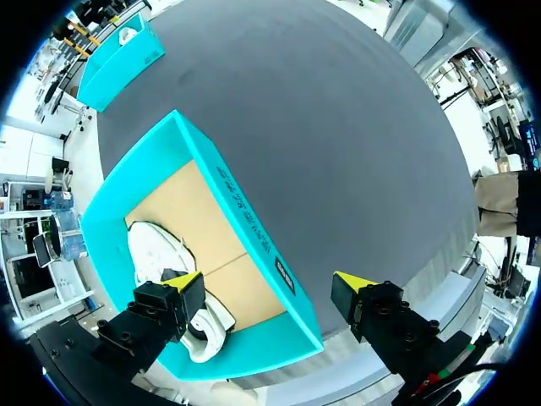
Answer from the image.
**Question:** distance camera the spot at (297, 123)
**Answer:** 31.1 centimeters

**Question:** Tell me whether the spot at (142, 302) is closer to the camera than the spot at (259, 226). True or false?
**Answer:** True

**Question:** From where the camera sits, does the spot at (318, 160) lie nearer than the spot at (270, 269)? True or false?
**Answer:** False

